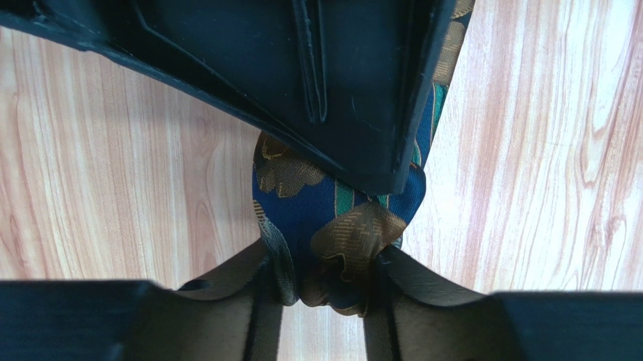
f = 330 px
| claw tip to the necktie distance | 2.0 in. |
